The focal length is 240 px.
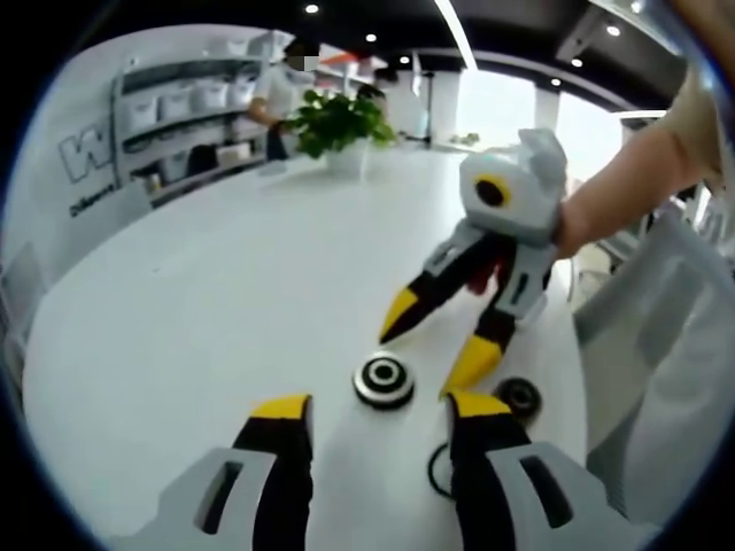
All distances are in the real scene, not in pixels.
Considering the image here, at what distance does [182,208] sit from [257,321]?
66.5 cm

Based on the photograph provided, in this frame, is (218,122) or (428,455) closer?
(428,455)

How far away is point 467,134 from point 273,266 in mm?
4288

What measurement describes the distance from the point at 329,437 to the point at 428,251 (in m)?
0.267

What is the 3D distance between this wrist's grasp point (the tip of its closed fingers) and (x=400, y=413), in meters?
0.052

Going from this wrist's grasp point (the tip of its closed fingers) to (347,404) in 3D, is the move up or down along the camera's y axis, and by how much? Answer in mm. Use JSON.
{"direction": "down", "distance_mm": 29}

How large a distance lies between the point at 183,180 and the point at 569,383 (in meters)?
2.234

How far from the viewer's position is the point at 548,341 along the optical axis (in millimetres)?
200

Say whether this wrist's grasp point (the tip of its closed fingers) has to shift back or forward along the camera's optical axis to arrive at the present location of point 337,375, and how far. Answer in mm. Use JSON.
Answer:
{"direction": "forward", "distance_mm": 62}

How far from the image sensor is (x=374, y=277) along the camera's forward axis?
0.283 m

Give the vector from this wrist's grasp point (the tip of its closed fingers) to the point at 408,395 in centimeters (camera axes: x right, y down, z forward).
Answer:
(1.9, 1.9, 3.9)

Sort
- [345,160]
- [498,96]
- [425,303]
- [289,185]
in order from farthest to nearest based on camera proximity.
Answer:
[498,96] > [345,160] > [289,185] > [425,303]

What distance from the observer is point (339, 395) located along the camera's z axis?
16.3 centimetres

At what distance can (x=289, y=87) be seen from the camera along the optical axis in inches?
40.41

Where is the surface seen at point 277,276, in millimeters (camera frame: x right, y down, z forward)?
(-119, -7, 282)

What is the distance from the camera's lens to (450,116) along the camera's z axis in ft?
13.066

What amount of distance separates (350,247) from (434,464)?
28.4 cm

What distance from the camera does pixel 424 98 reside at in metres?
1.584

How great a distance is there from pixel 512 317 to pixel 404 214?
13.81 inches

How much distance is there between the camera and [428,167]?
938 millimetres

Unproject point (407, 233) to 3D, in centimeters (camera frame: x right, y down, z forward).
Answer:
(5.1, -7.7, 38.1)

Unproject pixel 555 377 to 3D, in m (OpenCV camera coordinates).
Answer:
(0.164, 0.086, 0.165)

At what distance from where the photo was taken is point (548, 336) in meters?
0.205

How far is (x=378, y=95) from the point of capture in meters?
1.626

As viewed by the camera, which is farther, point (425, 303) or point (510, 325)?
point (425, 303)

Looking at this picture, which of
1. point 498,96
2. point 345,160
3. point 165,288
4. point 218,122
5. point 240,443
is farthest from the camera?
point 498,96

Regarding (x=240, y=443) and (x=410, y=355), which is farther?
(x=410, y=355)
